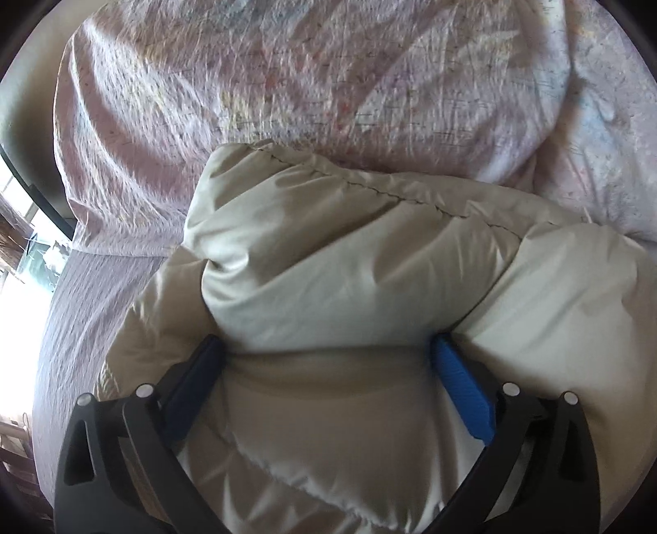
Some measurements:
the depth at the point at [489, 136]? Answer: 113 millimetres
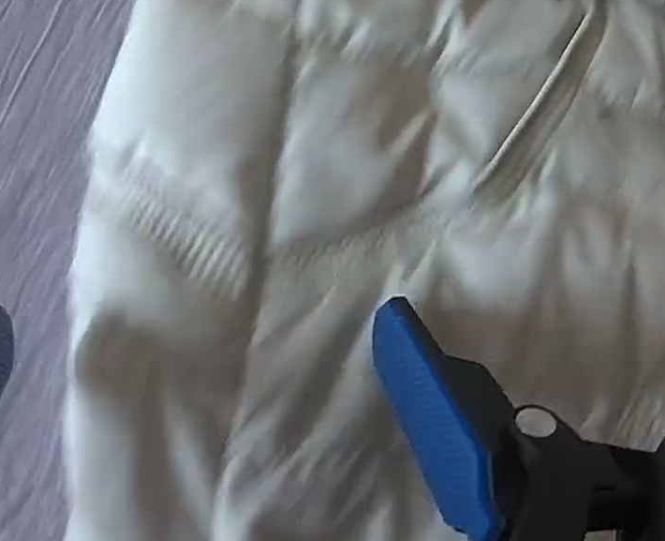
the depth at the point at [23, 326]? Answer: 142 millimetres
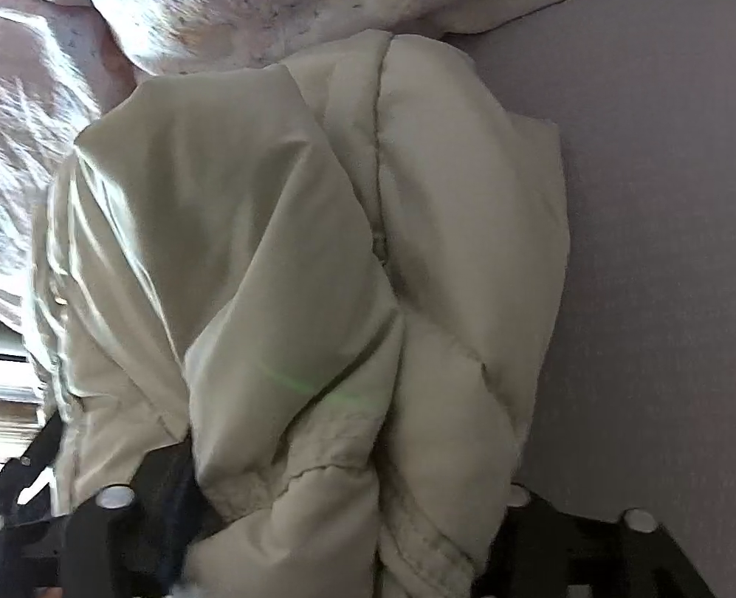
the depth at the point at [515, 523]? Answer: 75 millimetres
